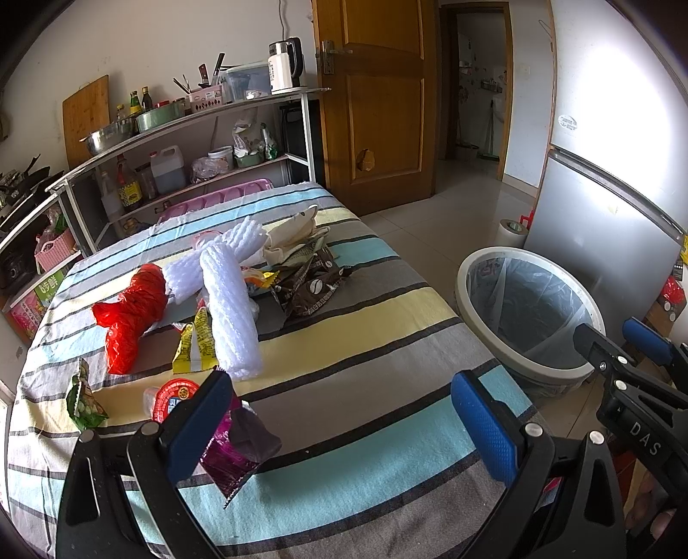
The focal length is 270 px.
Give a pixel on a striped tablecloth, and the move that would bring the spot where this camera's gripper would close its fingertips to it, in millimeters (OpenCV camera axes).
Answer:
(366, 343), offset (21, 2, 71)

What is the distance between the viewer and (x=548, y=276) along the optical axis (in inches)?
13.27

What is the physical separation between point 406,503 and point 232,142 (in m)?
1.495

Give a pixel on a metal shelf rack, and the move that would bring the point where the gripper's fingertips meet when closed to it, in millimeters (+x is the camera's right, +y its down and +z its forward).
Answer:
(307,136), offset (-133, -686, 808)

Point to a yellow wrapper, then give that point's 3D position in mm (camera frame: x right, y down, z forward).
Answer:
(195, 343), at (-117, 39, 188)

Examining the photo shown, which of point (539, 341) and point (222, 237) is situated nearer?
point (222, 237)

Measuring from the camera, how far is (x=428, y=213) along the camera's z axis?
1493mm

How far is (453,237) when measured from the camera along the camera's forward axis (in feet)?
4.216

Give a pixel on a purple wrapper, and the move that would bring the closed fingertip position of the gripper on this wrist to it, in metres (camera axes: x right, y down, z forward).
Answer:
(235, 447), offset (-0.050, 0.039, -0.024)

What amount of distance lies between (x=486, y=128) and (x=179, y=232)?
3.847 metres

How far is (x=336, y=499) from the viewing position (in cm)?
11.9

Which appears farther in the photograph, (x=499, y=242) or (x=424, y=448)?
(x=499, y=242)

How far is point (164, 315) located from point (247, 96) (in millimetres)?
1015

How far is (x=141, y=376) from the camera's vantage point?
0.180 m

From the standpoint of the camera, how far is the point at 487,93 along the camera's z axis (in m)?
2.313

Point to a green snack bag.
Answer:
(84, 400)

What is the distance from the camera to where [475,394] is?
0.085 meters

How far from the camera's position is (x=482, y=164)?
8.289ft

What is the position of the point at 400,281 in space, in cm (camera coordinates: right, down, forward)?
(5.9, -1.4, 25.5)

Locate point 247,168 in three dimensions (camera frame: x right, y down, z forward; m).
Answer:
(-0.448, -0.613, 1.120)

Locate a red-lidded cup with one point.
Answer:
(176, 394)

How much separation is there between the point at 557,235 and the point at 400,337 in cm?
71.1

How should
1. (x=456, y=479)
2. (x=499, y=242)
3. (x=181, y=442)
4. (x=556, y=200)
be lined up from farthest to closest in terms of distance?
(x=499, y=242) > (x=556, y=200) > (x=456, y=479) > (x=181, y=442)
